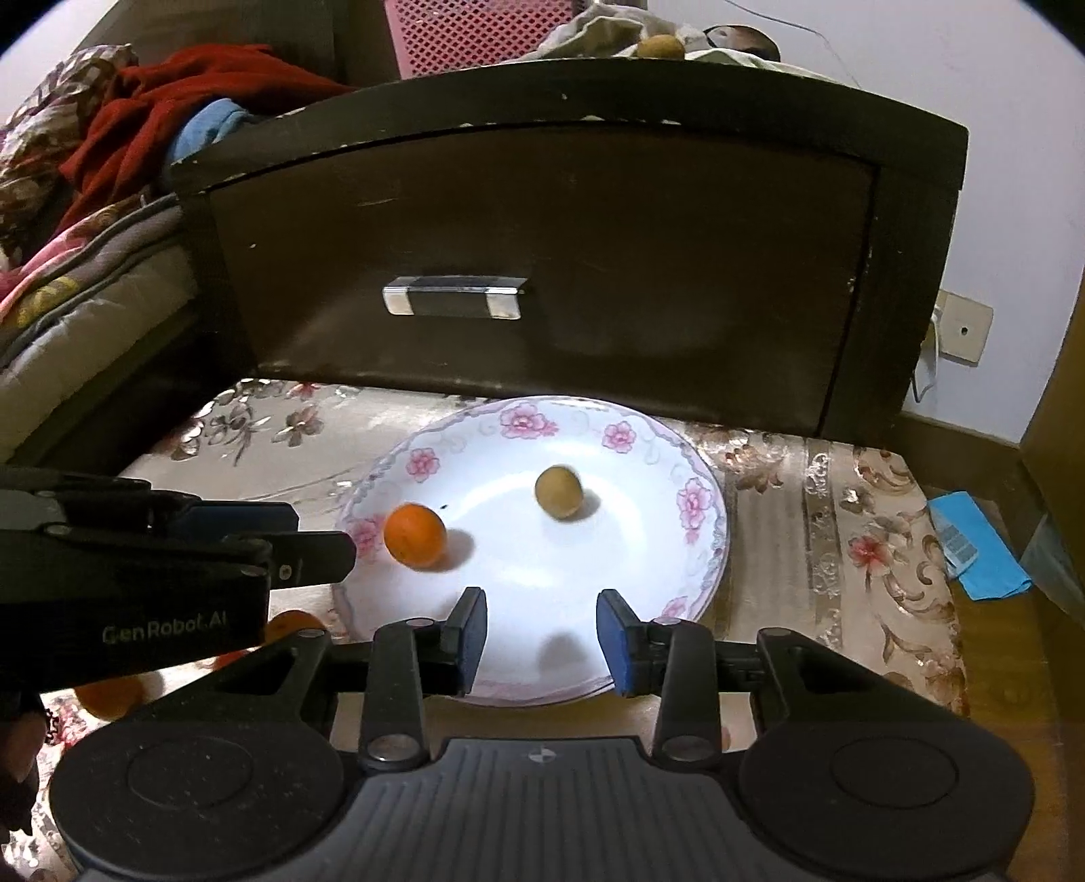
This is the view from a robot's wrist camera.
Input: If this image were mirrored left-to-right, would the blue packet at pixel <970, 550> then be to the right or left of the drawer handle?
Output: Left
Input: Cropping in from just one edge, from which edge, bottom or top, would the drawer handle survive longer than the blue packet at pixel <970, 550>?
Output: Bottom
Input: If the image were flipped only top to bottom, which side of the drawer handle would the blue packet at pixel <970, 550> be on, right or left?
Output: Right
